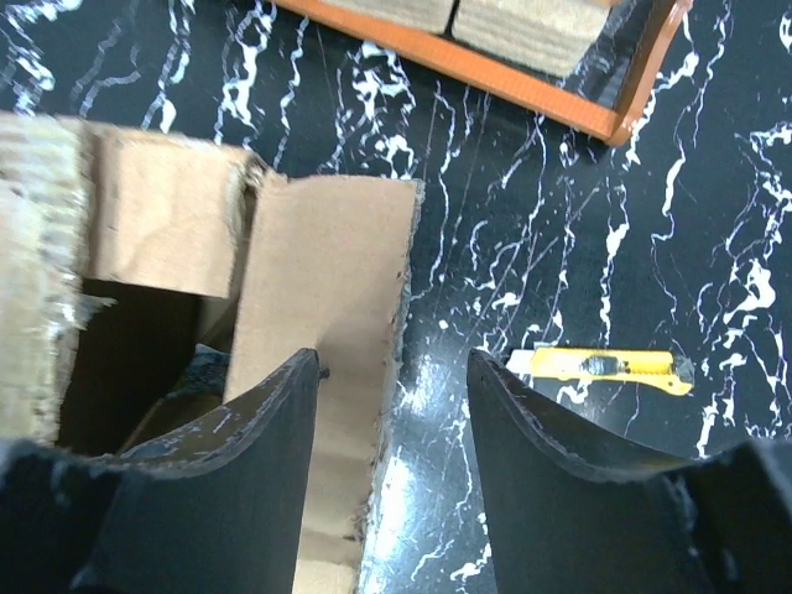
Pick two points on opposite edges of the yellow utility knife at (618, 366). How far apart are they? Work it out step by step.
Real size ≈ 14.2 cm
Edge pixels: (513, 352), (693, 376)
Size in the image = √((693 − 513)² + (376 − 352)²) = 182 px
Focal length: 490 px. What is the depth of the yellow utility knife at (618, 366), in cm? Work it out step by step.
Depth = focal length × real size ÷ size in the image = 490 × 14.2 ÷ 182 = 38.2 cm
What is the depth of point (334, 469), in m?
0.155
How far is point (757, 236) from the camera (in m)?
0.394
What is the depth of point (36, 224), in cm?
15.5
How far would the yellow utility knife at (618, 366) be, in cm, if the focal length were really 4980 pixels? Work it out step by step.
Depth = focal length × real size ÷ size in the image = 4980 × 14.2 ÷ 182 = 388.5 cm
